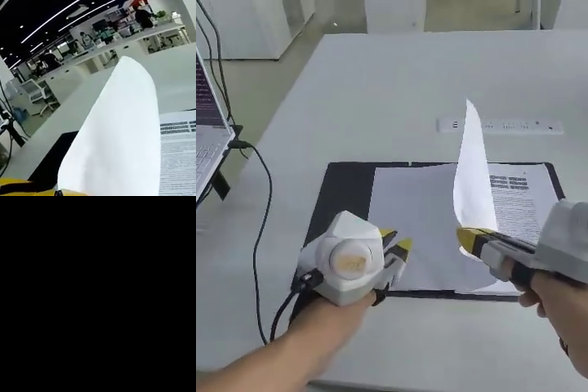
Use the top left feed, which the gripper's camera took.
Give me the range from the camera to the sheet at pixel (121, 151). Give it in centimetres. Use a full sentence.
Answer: The sheet at pixel (121, 151) appears at a camera distance of 15.6 cm.
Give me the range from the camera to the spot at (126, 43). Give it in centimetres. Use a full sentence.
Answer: The spot at (126, 43) appears at a camera distance of 227.8 cm.
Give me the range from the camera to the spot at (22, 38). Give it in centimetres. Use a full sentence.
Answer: The spot at (22, 38) appears at a camera distance of 486.6 cm.
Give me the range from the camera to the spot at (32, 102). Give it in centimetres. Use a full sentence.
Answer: The spot at (32, 102) appears at a camera distance of 320.8 cm.
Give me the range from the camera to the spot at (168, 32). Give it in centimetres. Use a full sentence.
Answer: The spot at (168, 32) appears at a camera distance of 337.7 cm.
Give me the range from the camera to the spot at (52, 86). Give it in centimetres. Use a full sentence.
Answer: The spot at (52, 86) appears at a camera distance of 290.1 cm.
